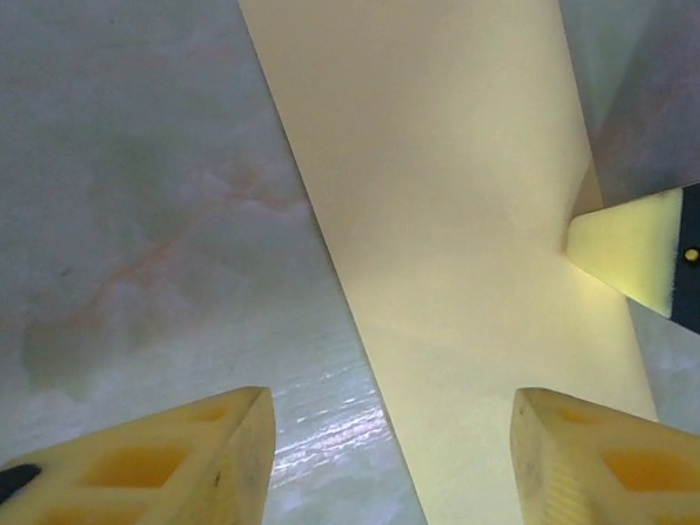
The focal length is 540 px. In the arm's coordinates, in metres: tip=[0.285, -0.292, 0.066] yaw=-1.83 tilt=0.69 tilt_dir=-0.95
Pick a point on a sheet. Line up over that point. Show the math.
Sheet: at (441, 157)
Where the gripper would land: (299, 324)
Error right in the image ≈ 0.043 m
Error up in the image ≈ 0.045 m
Image right, in the arm's axes = (cos(yaw), sin(yaw)) = (cos(-1.83), sin(-1.83)) = (-0.256, -0.967)
Image up, in the arm's axes = (-sin(yaw), cos(yaw)) = (0.967, -0.256)
Move = error right × image right + error up × image up = 0.043 × (-0.256, -0.967) + 0.045 × (0.967, -0.256) = (0.033, -0.053) m
New position = tip + move = (0.285, -0.292) + (0.033, -0.053) = (0.318, -0.345) m
Distance to move = √(0.033² + (-0.053)²) = 0.062 m
Lined up before moving (within 0.02 m)? 0.062 ≥ 0.02, so no
